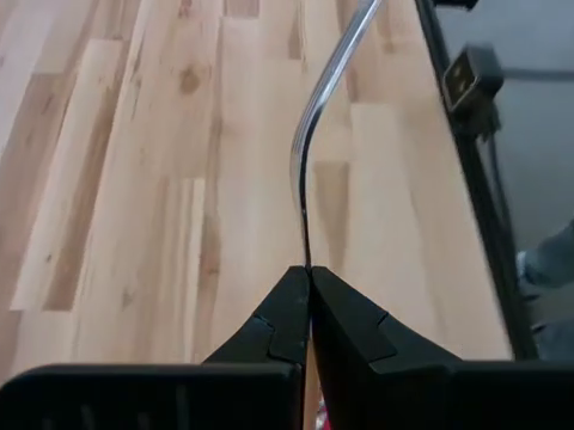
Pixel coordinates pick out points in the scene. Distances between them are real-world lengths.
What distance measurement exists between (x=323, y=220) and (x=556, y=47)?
2033 millimetres

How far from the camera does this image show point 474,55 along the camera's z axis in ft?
1.239

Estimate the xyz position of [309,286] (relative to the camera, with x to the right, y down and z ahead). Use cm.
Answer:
(0.5, 1.7, 9.2)

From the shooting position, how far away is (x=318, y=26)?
45.1 cm

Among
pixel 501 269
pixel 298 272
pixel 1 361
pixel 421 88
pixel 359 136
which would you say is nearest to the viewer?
pixel 298 272

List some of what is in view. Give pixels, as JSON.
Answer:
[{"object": "thin metal shank", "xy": [304, 239]}]

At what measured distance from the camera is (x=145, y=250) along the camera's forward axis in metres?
0.306

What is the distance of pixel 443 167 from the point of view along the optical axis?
0.370 m

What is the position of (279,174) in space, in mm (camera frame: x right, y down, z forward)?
(-7, -36, 350)

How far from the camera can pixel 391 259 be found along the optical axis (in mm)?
321

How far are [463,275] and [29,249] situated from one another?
0.350 m

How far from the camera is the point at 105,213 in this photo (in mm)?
318

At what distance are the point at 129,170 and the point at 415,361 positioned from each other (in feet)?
1.078

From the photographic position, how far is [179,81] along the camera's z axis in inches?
15.47

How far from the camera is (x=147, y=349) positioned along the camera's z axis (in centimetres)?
27.1

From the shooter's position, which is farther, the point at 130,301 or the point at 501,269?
the point at 501,269

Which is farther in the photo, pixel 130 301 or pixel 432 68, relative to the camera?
pixel 432 68

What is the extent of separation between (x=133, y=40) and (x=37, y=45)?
0.325 feet
